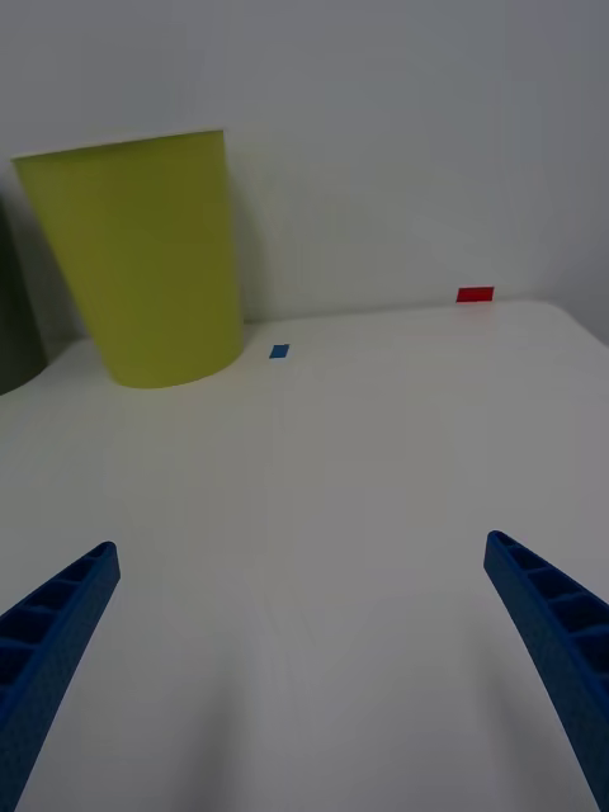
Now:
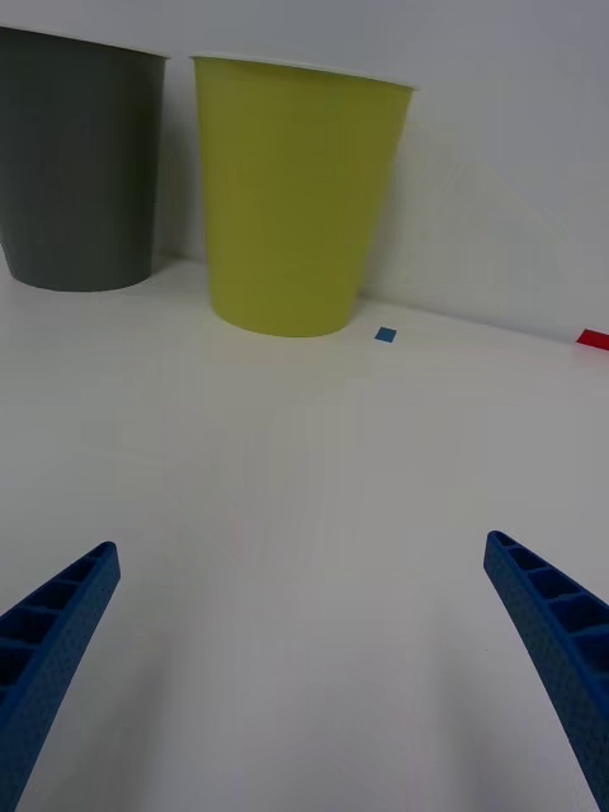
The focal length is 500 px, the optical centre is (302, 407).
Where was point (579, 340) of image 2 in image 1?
[458, 300]
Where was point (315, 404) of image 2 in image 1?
[222, 437]
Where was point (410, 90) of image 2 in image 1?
[221, 132]
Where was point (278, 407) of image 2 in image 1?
[188, 452]
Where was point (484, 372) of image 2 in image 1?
[374, 357]
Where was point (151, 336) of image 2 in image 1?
[56, 424]
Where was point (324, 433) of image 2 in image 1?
[234, 461]
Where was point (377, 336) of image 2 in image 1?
[271, 356]
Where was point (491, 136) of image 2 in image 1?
[313, 148]
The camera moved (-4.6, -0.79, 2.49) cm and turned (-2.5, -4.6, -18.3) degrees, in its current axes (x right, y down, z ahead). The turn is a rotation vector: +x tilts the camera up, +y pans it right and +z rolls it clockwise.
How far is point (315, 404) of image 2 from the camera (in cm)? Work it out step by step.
Match in image 1: (222, 437)
Lens distortion: small
Without the rotation = (222, 437) rotated by (2.5, 4.6, 18.3) degrees = (260, 395)
Parallax in x = 260 - 315 = -55 px
Pixels from centre = 260 - 302 = -42 px
Depth = (focal length × move right - pixels from centre × move ahead) / parallax = (500 × (-4.6) - (-42) × 2.49) / (-55) = (-2300 - (-104.58)) / (-55) = -2195.42 / (-55) = 39.9 cm
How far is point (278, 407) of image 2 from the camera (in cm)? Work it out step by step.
Match in image 1: (188, 452)
Lens distortion: small
Without the rotation = (188, 452) rotated by (2.5, 4.6, 18.3) degrees = (224, 399)
Parallax in x = 224 - 278 = -54 px
Pixels from centre = 224 - 302 = -78 px
Depth = (focal length × move right - pixels from centre × move ahead) / parallax = (500 × (-4.6) - (-78) × 2.49) / (-54) = (-2300 - (-194.22)) / (-54) = -2105.78 / (-54) = 39.0 cm
